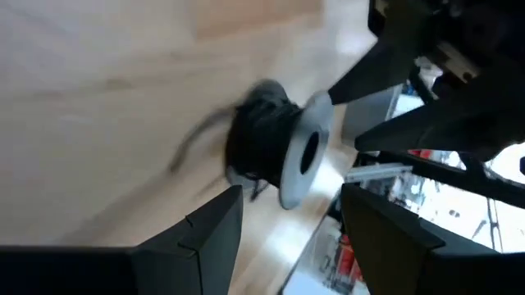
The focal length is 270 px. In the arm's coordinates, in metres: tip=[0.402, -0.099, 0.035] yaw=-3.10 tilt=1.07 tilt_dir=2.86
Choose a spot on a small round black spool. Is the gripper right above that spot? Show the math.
Small round black spool: pixel (299, 139)
Going straight down, the gripper lands at: (198, 159)
Error right in the picture ~ 0.036 m
Error up in the picture ~ 0.003 m
Picture right, in the arm's axes = (cos(yaw), sin(yaw)) = (cos(-3.10), sin(-3.10)) = (-0.999, -0.042)
Picture up, in the arm's axes = (-sin(yaw), cos(yaw)) = (0.042, -0.999)
Move = error right * picture right + error up * picture up = 0.036 * (-0.999, -0.042) + 0.003 * (0.042, -0.999) = (-0.036, -0.005) m
Target = tip + move = (0.402, -0.099) + (-0.036, -0.005) = (0.366, -0.104) m
Length of the move = sqrt((-0.036)**2 + (-0.005)**2) = 0.036 m
Lined up (within 0.02 m)? 0.036 >= 0.02, so no
